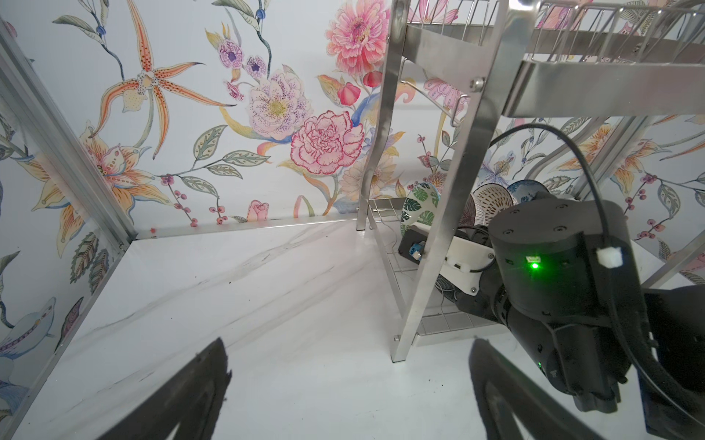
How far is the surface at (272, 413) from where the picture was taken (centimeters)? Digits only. 31.1
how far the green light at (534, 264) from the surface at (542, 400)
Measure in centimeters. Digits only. 11.5
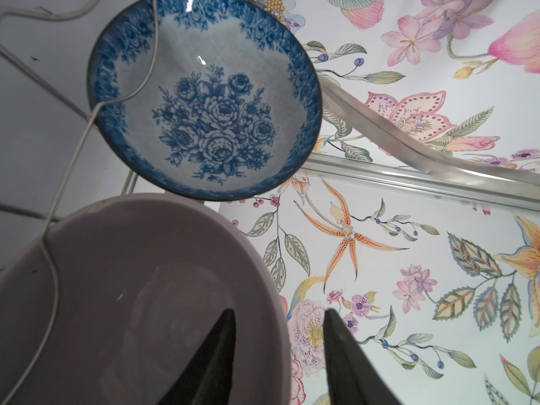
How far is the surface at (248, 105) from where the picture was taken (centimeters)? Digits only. 16.5
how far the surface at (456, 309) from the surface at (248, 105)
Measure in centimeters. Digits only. 54.9
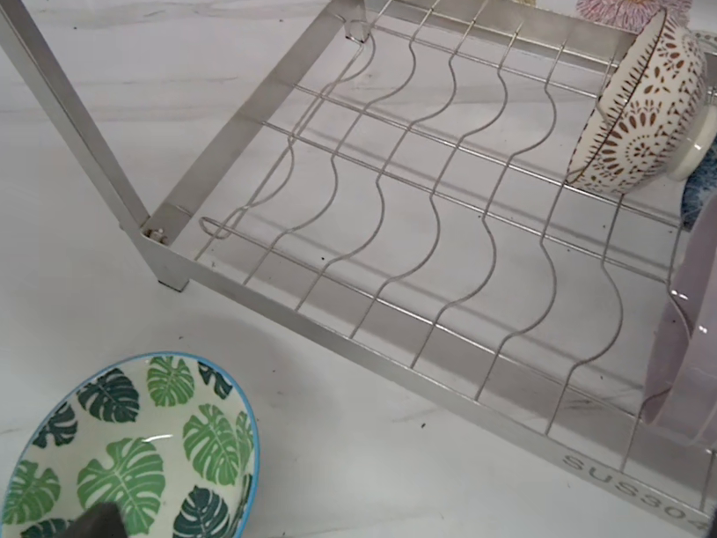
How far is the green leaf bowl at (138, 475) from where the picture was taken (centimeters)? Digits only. 35.3
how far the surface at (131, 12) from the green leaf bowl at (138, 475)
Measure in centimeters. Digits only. 43.3
